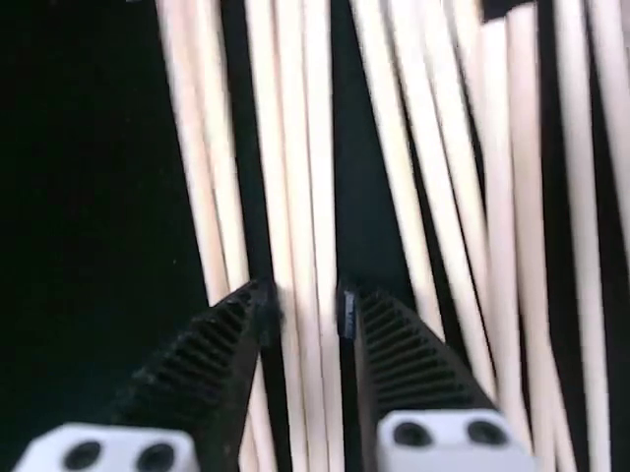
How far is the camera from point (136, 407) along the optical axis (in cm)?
8.5

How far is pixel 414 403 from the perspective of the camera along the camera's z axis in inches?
3.37

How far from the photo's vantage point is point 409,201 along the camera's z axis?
0.387 feet

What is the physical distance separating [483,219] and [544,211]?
0.015m

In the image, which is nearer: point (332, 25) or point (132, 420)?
point (132, 420)

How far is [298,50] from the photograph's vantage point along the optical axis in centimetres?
10.9

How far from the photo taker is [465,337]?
12.9 cm

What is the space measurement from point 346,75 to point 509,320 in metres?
0.080

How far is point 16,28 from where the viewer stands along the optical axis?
4.19 inches

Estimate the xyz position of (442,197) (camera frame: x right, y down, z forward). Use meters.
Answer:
(0.035, -0.008, 0.117)

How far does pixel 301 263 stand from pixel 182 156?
0.141 feet

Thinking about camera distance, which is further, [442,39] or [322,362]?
[322,362]

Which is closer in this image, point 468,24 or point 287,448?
point 468,24

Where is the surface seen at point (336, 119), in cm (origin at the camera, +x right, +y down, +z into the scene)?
(0.7, -2.8, 11.4)

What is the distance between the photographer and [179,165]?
0.117 meters

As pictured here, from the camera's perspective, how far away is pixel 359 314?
11.1cm

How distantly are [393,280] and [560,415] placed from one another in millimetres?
67

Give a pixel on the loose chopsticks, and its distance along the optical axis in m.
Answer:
[413,197], 0.118 m
